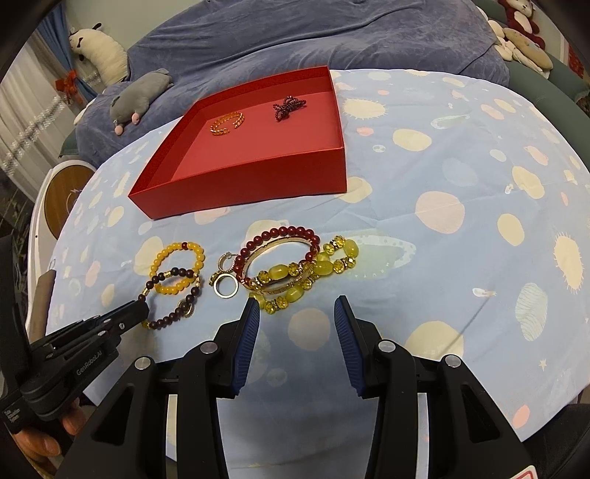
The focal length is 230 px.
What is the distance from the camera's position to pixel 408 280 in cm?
14.7

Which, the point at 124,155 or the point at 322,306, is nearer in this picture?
the point at 322,306

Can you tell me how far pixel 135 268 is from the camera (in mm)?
221

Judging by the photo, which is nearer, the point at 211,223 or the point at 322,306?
the point at 322,306

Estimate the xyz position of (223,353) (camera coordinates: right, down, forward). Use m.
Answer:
(-0.028, 0.040, 0.078)

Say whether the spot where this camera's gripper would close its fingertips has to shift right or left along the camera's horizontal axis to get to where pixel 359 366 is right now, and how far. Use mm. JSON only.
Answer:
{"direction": "right", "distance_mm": 22}

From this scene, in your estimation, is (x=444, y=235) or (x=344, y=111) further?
(x=344, y=111)

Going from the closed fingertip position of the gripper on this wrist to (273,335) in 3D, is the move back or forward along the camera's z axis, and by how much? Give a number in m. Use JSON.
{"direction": "forward", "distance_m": 0.023}

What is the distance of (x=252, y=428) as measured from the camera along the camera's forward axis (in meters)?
0.120

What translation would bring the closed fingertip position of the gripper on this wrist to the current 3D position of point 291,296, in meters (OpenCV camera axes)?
(-0.005, -0.002, 0.030)

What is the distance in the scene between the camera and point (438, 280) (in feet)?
0.460

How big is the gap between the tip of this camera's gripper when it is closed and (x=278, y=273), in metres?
0.037

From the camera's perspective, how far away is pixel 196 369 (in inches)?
2.53

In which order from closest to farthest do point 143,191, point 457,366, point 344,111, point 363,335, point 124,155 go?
point 457,366, point 363,335, point 143,191, point 344,111, point 124,155

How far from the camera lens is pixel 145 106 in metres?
0.775

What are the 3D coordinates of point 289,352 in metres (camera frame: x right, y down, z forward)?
(-0.005, 0.071, 0.144)

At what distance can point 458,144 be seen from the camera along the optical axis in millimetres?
196

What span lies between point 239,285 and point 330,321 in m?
0.077

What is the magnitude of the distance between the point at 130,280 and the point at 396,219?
0.285m

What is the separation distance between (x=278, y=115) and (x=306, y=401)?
0.328m

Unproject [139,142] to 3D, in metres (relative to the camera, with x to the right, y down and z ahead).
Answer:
(-0.416, -0.280, 0.455)

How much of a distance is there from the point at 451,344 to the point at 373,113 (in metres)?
0.278

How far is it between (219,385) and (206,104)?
0.429 meters

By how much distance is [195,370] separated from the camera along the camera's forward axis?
6.4 centimetres

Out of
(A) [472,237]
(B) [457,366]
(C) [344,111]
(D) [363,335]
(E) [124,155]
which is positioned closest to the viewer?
(B) [457,366]

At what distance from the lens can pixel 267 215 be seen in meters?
0.205
